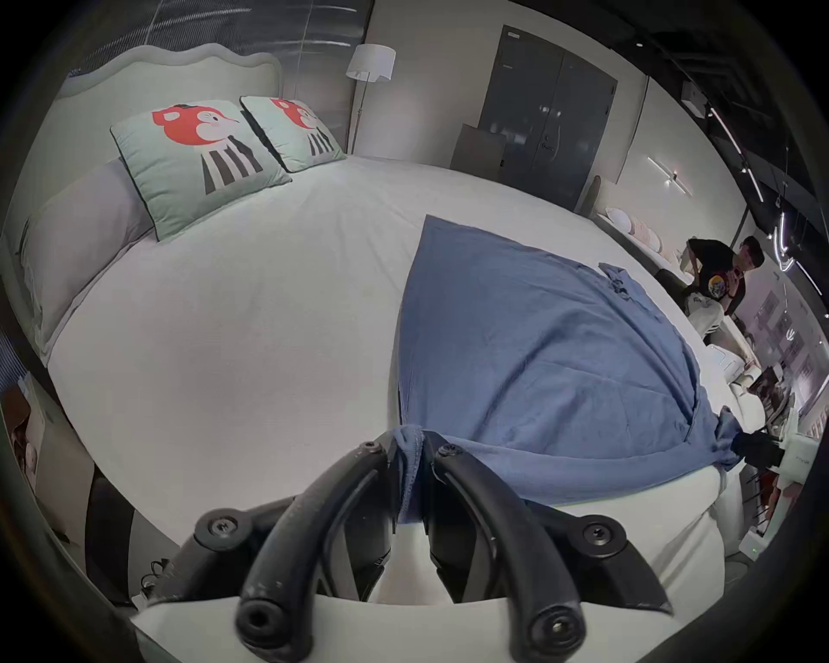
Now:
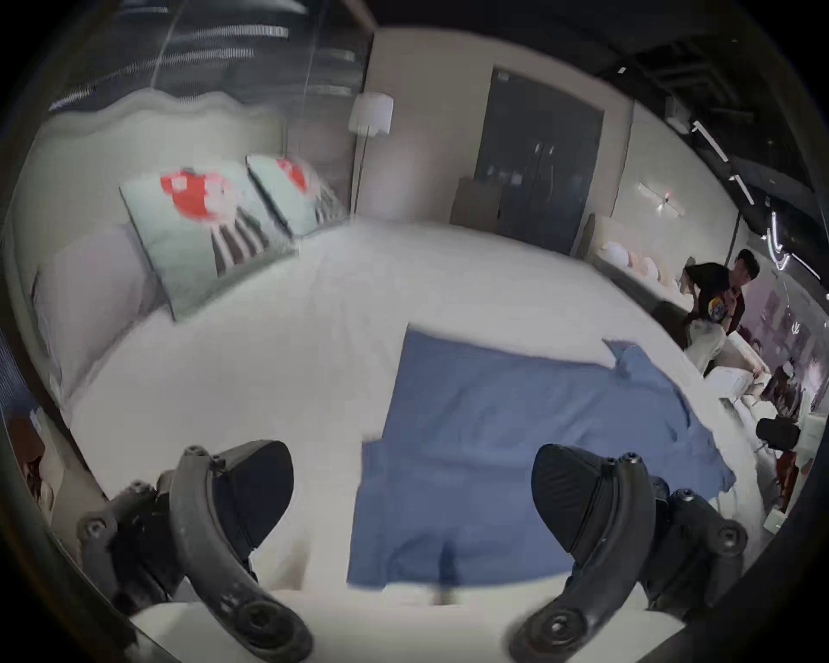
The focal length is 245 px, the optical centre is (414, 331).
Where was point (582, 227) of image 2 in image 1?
[587, 187]
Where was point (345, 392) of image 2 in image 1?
[334, 286]
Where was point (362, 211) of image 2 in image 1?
[359, 154]
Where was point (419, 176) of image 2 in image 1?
[420, 125]
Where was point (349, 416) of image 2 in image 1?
[337, 308]
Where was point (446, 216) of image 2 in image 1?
[446, 162]
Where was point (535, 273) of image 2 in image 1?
[538, 215]
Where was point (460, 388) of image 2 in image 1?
[465, 290]
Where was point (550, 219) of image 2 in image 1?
[553, 177]
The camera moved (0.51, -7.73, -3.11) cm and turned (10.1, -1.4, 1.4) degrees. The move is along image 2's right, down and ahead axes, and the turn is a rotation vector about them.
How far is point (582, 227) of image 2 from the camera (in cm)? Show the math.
Match in image 1: (587, 187)
Lens distortion: too large to triangulate
Estimated depth: about 245.2 cm
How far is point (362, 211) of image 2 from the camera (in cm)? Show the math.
Match in image 1: (359, 154)
Lens distortion: too large to triangulate
Estimated depth: about 259.3 cm
